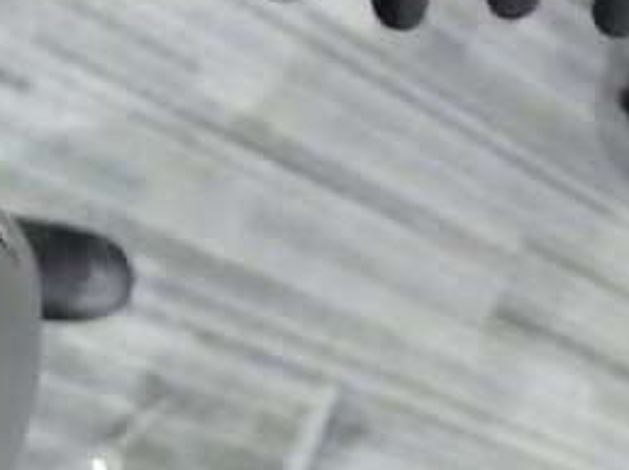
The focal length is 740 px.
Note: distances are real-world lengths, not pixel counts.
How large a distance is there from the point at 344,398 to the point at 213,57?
0.321m

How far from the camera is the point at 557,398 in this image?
746mm

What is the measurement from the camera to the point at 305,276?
0.676 meters

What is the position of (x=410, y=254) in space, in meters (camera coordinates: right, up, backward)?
(0.091, -0.019, -0.700)

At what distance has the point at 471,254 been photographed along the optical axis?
71.5cm

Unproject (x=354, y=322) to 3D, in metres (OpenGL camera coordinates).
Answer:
(0.038, -0.079, -0.689)

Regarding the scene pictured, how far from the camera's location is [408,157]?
69.5cm

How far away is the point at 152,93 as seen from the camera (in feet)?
2.086

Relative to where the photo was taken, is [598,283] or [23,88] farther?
[598,283]

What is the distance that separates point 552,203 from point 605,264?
0.306 ft

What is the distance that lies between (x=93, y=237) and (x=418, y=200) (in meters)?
0.276

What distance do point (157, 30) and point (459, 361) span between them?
40.5 cm

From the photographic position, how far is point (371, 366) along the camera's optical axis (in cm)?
69.5

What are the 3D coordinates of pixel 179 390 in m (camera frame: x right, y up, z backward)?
(-0.104, -0.124, -0.653)

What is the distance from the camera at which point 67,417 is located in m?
0.633

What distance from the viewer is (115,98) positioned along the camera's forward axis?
2.062ft

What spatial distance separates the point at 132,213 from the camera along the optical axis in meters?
0.637

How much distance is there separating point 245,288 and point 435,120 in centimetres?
23.3

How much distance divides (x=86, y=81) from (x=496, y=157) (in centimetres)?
37.2
